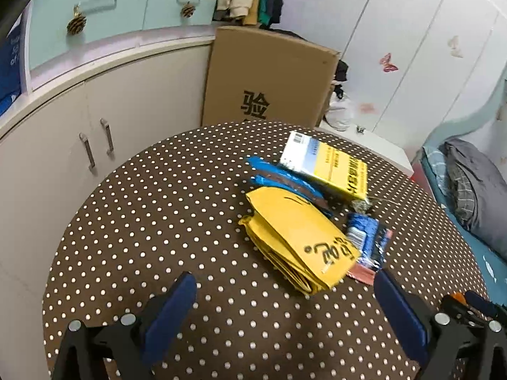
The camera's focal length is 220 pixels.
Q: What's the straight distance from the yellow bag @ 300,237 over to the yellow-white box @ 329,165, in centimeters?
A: 10cm
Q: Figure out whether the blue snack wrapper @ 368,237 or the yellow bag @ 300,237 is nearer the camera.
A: the yellow bag
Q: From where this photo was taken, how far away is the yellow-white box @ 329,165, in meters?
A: 0.22m
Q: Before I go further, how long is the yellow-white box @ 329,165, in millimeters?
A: 95mm
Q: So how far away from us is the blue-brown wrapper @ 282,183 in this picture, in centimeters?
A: 18cm
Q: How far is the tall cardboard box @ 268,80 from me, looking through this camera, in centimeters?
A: 66cm
